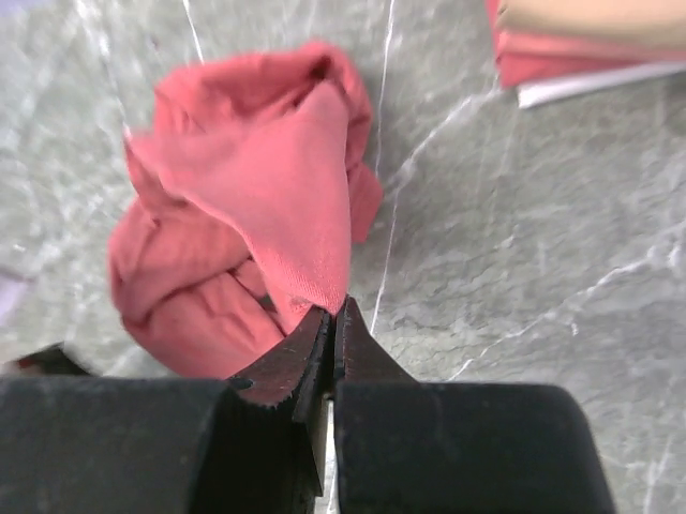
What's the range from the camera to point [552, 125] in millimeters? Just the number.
346

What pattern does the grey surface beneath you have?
Marble-like white veins

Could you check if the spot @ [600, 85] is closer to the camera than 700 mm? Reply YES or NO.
YES

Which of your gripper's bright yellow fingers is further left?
Neither; the gripper's fingers are black, not yellow.

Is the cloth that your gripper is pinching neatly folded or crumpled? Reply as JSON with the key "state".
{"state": "crumpled"}

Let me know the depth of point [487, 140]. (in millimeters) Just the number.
355

